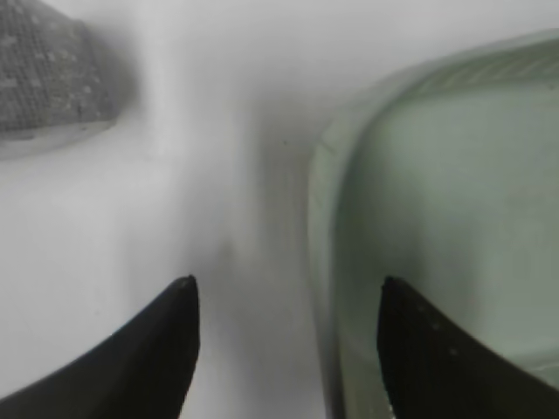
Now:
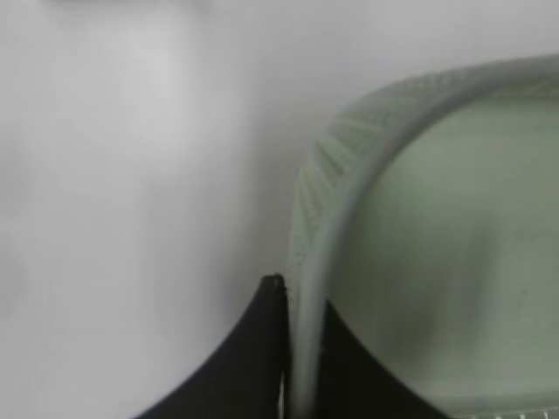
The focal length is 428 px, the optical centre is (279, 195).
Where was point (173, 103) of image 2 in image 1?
[135, 256]
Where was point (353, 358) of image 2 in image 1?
on the gripper
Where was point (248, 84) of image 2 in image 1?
[221, 228]
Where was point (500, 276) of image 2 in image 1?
out of view
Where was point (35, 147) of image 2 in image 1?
out of view
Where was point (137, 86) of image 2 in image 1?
[93, 242]
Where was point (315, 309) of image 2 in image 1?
on the gripper
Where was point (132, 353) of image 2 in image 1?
out of view
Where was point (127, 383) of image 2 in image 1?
out of view
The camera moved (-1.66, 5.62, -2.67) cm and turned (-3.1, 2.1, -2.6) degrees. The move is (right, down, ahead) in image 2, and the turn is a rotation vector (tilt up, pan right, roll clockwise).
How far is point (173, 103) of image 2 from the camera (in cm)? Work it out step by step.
In image 1: (135, 256)
Lens distortion: small
Without the rotation = (135, 256) rotated by (3.1, -2.1, 2.6) degrees = (116, 226)
Disparity in y = 226 - 103 = 123 px
Pixels from centre = 226 - 195 = 31 px
Depth = (focal length * move down - pixels from centre * move ahead) / disparity = (428 * 5.62 - 31 * (-2.67)) / 123 = (2405.36 - (-82.77)) / 123 = 2488.13 / 123 = 20.2 cm
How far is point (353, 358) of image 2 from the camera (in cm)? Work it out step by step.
In image 1: it moves with the camera, so can't triangulate
Estimated depth ≈ 7.8 cm
